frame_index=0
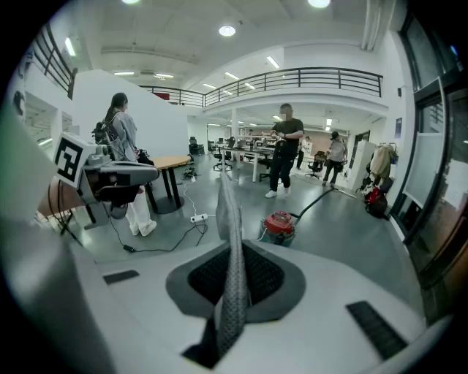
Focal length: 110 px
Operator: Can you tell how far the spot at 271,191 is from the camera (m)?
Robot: Roughly 2.10 m
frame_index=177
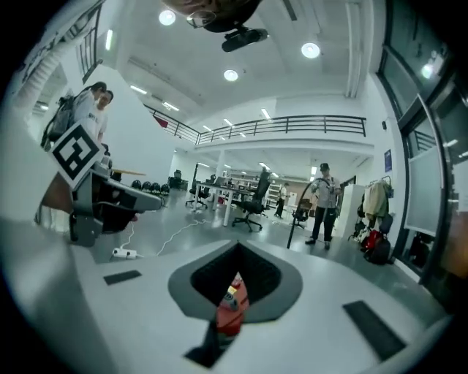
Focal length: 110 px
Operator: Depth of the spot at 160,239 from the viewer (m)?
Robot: Roughly 1.14 m
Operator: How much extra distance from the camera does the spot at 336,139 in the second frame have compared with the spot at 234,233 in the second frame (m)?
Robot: Roughly 0.51 m
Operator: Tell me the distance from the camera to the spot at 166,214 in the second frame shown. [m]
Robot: Roughly 2.01 m
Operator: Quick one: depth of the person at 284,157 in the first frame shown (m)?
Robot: Roughly 1.72 m
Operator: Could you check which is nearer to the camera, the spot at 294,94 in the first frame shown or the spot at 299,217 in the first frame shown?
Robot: The spot at 299,217 in the first frame shown
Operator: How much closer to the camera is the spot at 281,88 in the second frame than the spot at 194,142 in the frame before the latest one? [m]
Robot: 2.96 m
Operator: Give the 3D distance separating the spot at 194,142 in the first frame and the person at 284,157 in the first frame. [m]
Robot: Roughly 6.37 m
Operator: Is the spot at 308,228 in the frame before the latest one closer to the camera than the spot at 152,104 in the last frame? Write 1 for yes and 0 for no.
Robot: 1
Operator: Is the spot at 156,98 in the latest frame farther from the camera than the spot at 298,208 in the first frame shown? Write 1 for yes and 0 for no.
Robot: 1
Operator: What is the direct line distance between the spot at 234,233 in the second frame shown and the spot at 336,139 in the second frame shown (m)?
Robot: Roughly 3.63 m
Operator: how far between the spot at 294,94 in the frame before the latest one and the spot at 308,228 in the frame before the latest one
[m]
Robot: Roughly 3.90 m
